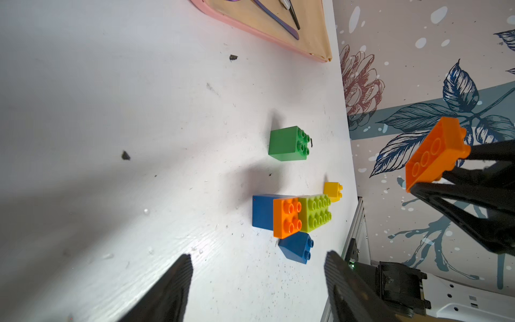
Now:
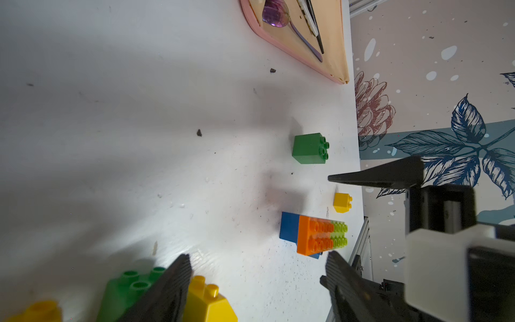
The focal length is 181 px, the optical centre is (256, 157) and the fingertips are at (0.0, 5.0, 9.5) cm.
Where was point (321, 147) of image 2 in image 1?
[300, 142]
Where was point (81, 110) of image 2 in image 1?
out of view
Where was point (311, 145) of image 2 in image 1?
[289, 141]
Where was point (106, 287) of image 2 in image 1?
out of view
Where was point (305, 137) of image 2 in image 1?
[282, 131]
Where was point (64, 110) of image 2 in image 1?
out of view
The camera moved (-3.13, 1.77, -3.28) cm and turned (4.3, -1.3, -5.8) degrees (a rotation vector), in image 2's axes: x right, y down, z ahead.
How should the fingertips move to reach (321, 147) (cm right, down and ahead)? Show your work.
In image 1: (300, 142)
Lens distortion: small
With the camera's turn undone = (300, 142) rotated by (-4.3, 1.3, 5.8) degrees = (305, 160)
Shift in x = 305 − 321 = -16 px
Pixels from centre = 305 − 256 = 49 px
Depth = (focal length × move right − pixels from centre × move ahead) / shift = (181 × (-3.13) − 49 × (-3.28)) / (-16) = (-566.53 − (-160.72)) / (-16) = -405.81 / (-16) = 25.4 cm
Right of the camera ≈ 9.2 cm
Down from the camera ≈ -1.2 cm
Offset = (right, down, depth) − fingertips = (9.2, -1.2, 25.4) − (0.0, 5.0, 9.5) = (9.2, -6.2, 15.9) cm
Would the fingertips close on that exact spot? no
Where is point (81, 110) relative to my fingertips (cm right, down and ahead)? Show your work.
In image 1: out of view, so can't triangulate
Estimated depth ≈ 9.4 cm
Right of the camera = (x − centre x) × depth / focal length = (81 − 256) × 9.4 / 181 = -9.1 cm
Down from the camera = (y − centre y) × depth / focal length = (110 − 157) × 9.4 / 181 = -2.4 cm
Offset = (right, down, depth) − fingertips = (-9.1, -2.4, 9.4) − (0.0, 5.0, 9.5) = (-9.1, -7.4, -0.1) cm
Would the fingertips close on that exact spot? no
